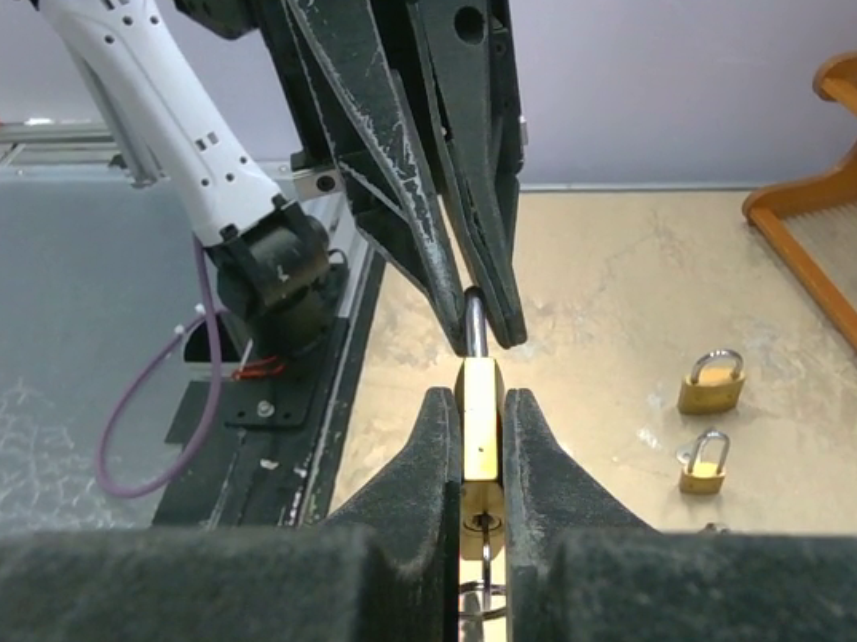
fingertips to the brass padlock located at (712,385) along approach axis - 22.2 centimeters
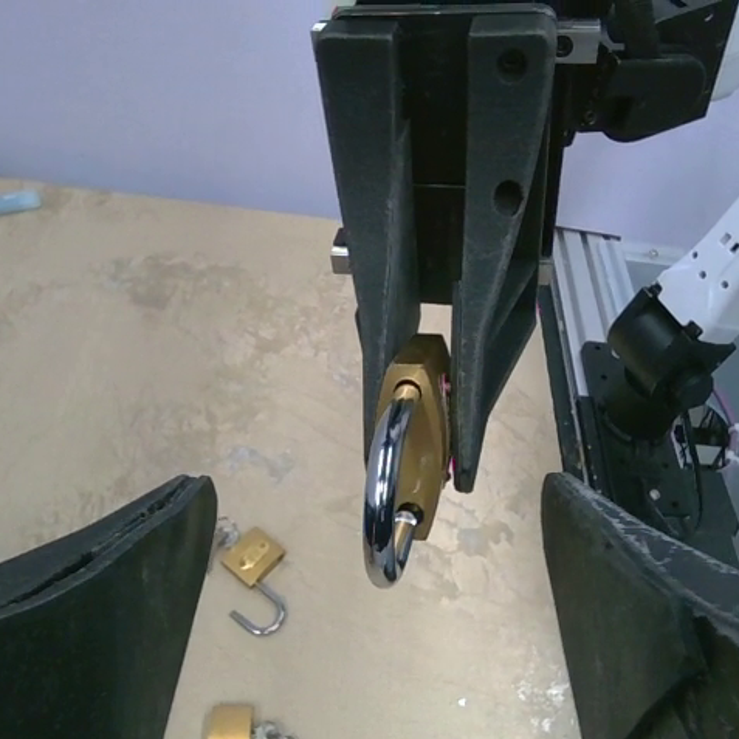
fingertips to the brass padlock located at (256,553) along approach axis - 15.3 centimeters
